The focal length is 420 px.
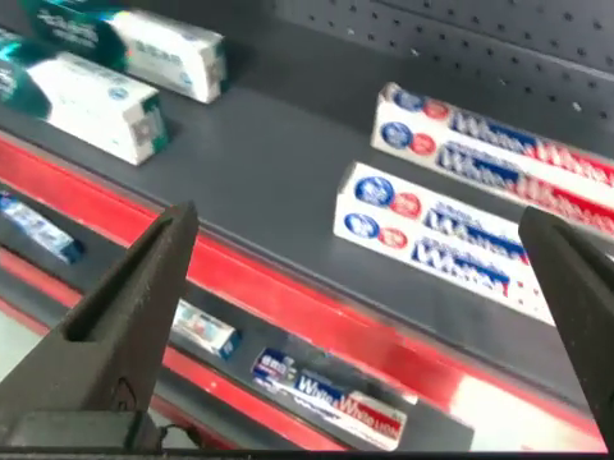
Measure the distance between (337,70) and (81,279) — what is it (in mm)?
619

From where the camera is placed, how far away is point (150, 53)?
15.00 inches

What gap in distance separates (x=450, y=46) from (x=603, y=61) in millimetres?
136

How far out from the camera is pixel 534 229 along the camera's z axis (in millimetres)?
114

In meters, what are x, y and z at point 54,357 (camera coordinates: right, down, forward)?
(-0.043, 0.022, 0.074)

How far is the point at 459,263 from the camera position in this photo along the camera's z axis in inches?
10.39

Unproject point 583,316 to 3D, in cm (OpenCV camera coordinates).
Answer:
(6.2, 1.9, 9.0)

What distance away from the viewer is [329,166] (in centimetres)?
34.7

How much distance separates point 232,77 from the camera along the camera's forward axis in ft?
1.37

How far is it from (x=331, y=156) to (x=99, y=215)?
19.2 centimetres

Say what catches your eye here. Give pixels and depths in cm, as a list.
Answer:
- blue-red boxes (462, 243): 25.1 cm

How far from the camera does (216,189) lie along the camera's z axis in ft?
1.07

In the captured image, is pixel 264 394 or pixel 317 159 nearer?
pixel 317 159

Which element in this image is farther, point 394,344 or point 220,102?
point 220,102

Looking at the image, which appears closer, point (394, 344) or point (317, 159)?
point (394, 344)

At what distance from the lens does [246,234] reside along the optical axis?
301mm

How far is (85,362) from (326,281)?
0.698ft

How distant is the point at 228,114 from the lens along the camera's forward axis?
0.38 meters
